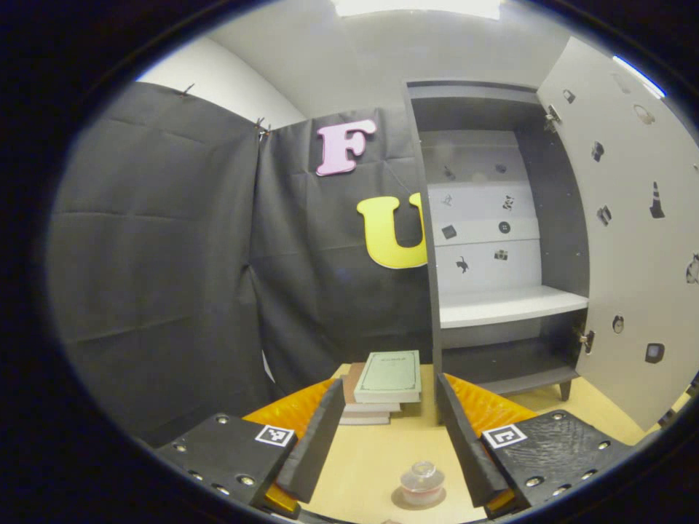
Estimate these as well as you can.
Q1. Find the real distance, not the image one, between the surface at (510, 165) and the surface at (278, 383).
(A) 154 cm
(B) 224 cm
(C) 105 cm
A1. A

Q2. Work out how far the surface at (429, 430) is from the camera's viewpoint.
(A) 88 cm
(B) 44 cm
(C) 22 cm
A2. B

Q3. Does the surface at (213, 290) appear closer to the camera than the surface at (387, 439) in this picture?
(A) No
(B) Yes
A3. A

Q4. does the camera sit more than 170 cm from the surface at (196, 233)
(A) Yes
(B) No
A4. B

